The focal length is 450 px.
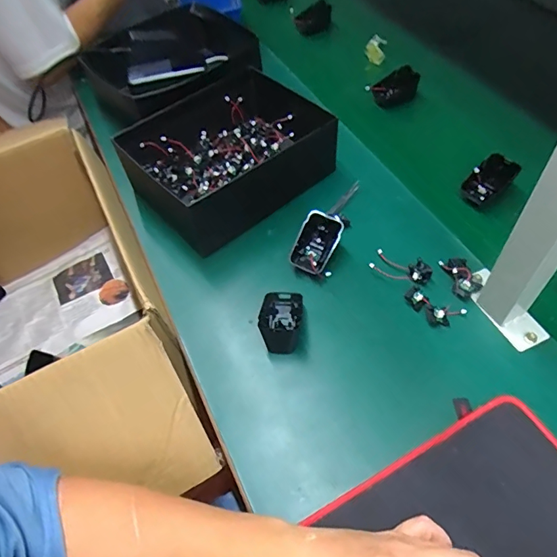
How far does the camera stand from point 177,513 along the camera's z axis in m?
0.36

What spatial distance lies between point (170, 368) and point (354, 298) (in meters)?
0.22

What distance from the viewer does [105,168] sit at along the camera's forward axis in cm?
72.9

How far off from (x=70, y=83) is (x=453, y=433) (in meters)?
0.81

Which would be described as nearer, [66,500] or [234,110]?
[66,500]

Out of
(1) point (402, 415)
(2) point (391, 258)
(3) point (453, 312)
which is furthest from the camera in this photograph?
(2) point (391, 258)

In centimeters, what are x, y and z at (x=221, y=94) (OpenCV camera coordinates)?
(-8.1, -26.2, 64.6)

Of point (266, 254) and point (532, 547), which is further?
point (266, 254)

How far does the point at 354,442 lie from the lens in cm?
43.6

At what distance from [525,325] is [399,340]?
13.0 cm

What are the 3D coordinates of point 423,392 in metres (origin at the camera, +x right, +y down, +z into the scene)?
(0.146, 0.114, 0.457)

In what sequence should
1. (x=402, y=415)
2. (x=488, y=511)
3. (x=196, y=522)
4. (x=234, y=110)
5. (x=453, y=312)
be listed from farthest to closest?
(x=234, y=110) → (x=453, y=312) → (x=402, y=415) → (x=488, y=511) → (x=196, y=522)

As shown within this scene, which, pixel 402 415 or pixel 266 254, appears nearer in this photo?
pixel 402 415

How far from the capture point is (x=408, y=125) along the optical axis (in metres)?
0.72

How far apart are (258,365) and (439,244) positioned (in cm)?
25.4

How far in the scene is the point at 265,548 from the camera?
0.34 metres

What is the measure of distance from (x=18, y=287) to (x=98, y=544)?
52.7cm

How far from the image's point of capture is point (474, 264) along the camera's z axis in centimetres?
52.4

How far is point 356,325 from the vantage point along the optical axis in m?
0.50

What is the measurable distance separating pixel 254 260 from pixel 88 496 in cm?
30.6

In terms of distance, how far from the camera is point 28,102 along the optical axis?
75.9 centimetres

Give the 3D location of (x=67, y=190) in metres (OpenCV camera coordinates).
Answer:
(-0.307, -0.128, 0.662)

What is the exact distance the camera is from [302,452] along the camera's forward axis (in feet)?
1.43
